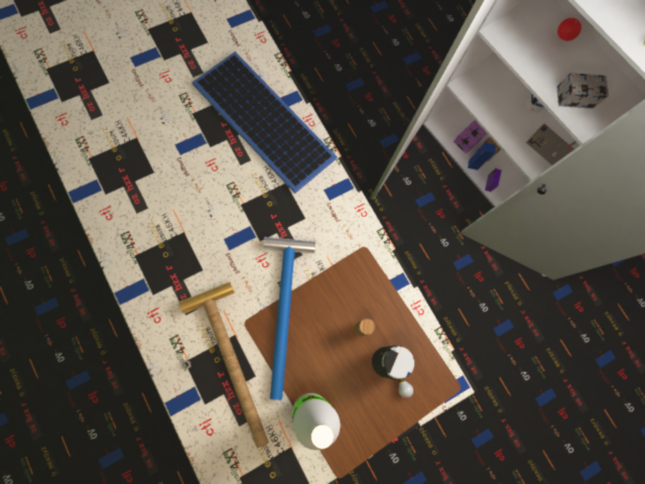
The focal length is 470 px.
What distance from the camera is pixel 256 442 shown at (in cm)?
91.7

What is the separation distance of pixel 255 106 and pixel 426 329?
2.071 ft

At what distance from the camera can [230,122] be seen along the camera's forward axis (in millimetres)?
1081

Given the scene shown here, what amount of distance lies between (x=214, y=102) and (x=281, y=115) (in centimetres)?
15.8

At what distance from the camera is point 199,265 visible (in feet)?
3.317

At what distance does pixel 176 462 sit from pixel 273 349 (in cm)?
106.7

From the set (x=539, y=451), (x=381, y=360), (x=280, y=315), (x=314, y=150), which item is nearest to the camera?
(x=381, y=360)

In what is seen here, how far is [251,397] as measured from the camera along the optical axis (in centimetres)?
94.1

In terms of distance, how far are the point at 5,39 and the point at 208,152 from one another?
21.58 inches

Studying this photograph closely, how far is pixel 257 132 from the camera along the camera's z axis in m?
1.076

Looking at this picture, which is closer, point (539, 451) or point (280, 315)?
point (280, 315)

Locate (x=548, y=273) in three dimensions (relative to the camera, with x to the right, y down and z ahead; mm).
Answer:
(955, 134, 1999)

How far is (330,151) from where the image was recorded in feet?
3.550

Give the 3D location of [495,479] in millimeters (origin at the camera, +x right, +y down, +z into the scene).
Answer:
(666, 914, 1824)

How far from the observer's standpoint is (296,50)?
7.230 feet

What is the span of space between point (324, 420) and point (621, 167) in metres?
1.019

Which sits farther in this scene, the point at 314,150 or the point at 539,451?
the point at 539,451

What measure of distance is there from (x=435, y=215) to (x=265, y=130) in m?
1.173

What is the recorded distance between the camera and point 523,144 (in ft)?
5.941

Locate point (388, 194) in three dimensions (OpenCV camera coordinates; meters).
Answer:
(0.289, -0.209, 2.070)

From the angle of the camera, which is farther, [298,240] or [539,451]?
[539,451]

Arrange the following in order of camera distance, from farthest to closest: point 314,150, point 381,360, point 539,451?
point 539,451 → point 314,150 → point 381,360

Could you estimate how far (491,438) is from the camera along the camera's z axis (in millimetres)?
1859
